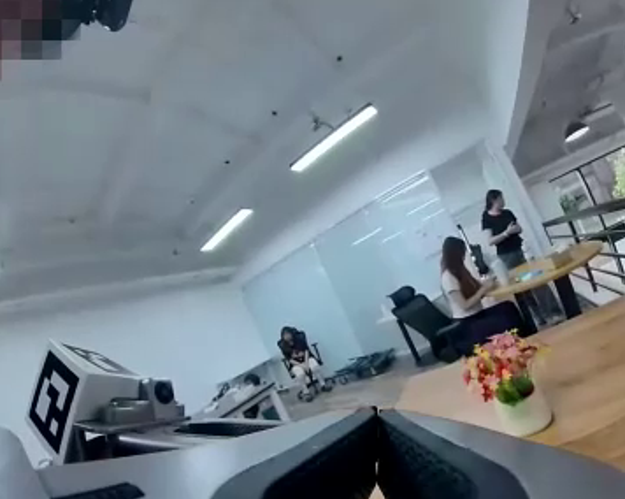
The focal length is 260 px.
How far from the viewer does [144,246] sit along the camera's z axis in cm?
463.5

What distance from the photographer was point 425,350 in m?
3.130

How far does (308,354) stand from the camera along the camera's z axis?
4136mm

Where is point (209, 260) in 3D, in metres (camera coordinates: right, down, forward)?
(-2.034, 0.200, 5.286)

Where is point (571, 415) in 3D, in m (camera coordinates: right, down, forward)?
(0.450, 0.295, 0.272)

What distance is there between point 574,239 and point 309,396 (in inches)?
163.09

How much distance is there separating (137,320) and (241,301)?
2.029 m

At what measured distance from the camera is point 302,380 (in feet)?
13.277

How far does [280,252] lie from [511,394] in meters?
4.693

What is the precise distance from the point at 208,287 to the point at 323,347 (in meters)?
2.611

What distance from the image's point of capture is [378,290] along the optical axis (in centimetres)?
383.8

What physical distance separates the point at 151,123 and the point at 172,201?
5.317 ft

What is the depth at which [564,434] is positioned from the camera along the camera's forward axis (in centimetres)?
24.7

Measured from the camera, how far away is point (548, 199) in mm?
4111

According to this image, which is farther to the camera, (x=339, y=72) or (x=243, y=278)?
(x=243, y=278)

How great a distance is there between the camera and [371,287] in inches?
153.69

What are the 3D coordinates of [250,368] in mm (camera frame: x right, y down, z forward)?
(-1249, 2203, 4807)

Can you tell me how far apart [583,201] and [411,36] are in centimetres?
471.5

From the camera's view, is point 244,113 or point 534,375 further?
point 244,113

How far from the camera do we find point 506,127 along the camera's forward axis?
237.3 cm

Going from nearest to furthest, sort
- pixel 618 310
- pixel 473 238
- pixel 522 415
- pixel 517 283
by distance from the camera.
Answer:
pixel 522 415, pixel 618 310, pixel 517 283, pixel 473 238

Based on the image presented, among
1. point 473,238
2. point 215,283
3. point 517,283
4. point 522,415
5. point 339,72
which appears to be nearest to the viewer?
point 522,415

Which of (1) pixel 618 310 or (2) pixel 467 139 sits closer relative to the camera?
(1) pixel 618 310
